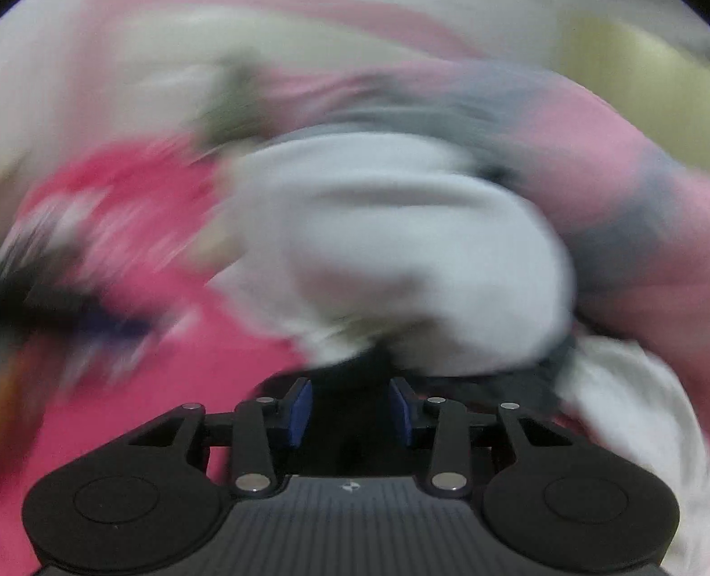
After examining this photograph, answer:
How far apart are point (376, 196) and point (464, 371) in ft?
0.46

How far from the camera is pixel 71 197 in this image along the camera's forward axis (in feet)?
1.42

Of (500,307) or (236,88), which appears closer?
(500,307)

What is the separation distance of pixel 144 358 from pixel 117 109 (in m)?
0.76

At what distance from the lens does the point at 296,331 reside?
0.27 meters

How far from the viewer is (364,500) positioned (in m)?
0.05

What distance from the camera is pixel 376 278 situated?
22.2 cm

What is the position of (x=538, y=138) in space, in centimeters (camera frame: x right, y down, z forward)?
(21.7, -17.9, 32.8)

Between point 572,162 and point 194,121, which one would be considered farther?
point 194,121

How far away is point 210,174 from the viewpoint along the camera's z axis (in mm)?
598

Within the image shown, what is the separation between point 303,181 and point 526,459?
22.7 cm

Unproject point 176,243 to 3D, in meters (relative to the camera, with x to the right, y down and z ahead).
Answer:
(-0.234, -0.060, 0.396)

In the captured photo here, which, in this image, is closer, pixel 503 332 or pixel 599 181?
pixel 503 332

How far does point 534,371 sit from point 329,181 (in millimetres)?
219

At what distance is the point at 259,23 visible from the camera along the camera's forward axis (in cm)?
68.6

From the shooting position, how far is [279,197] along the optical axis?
0.24m

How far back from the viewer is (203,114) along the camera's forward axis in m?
0.62
